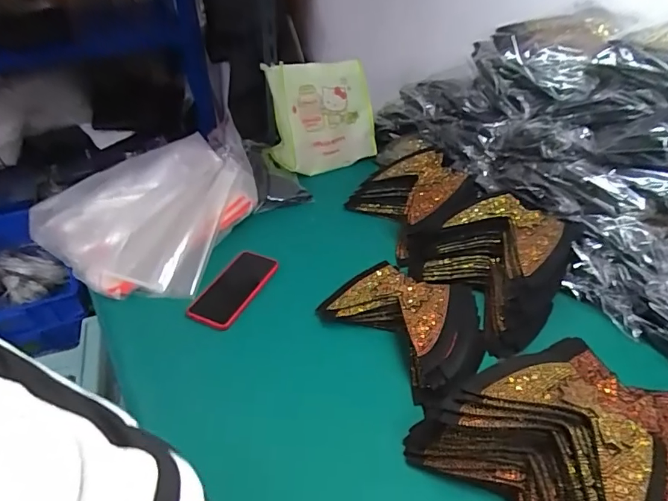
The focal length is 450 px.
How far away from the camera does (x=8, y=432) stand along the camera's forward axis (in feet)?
0.609

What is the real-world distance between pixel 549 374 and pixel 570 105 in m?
0.398

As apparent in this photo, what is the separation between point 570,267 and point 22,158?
2.178 m

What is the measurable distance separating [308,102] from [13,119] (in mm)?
1394

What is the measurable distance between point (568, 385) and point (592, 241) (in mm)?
285

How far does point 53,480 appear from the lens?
7.59 inches

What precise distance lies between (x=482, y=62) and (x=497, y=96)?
0.071m

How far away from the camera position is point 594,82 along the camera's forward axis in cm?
65.1

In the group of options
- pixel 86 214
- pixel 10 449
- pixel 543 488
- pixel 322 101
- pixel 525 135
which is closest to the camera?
pixel 10 449

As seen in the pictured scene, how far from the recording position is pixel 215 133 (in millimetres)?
1015

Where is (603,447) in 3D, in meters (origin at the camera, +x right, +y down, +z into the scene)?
(0.278, 0.203, 0.458)

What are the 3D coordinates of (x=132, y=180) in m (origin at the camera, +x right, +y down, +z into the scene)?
(-0.404, -0.140, 0.919)

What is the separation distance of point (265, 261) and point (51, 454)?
61.8 cm

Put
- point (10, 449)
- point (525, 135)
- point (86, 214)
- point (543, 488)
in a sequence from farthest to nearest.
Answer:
point (86, 214) > point (525, 135) > point (543, 488) > point (10, 449)

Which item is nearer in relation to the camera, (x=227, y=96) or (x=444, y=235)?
(x=444, y=235)

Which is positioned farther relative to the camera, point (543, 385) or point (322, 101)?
point (322, 101)

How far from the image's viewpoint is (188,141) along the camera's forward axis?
1020mm

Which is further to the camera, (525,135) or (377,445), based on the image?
(525,135)

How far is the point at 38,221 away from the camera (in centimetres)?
84.2

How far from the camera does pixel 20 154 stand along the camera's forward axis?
1983 millimetres

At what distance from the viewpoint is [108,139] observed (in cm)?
214.3

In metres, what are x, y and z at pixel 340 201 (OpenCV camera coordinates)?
(0.014, -0.104, 0.957)

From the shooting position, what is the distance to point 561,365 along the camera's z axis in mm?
543
